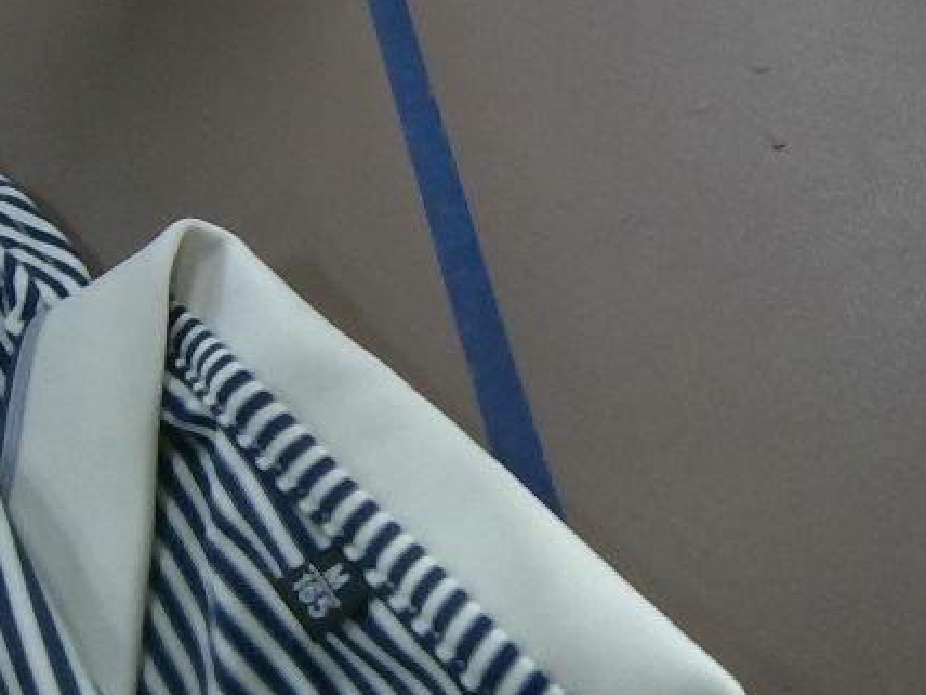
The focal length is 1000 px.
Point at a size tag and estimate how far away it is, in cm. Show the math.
Pixel: (325, 592)
Edge pixels: (295, 613), (357, 574)
Size in pixels = sqrt((357 - 295)^2 + (613 - 574)^2) = 73 px
Real size ≈ 1.3 cm
Depth = focal length * real size / size in pixels = 1000 * 1.3 / 73 = 17.8 cm
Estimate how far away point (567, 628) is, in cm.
16.6
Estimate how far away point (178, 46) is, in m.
0.28
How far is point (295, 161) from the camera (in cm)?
24.9
